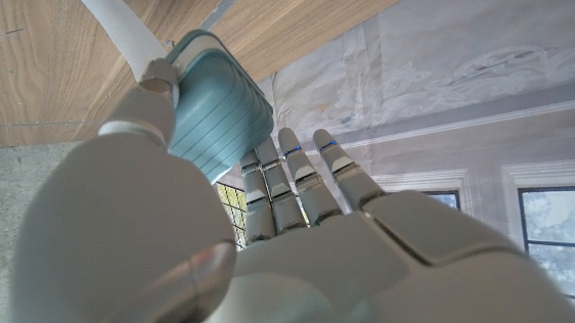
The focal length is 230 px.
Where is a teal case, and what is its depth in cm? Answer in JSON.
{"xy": [223, 110], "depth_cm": 12.2}
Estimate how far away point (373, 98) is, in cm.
42.3
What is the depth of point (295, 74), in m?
0.537
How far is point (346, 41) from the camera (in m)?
0.449
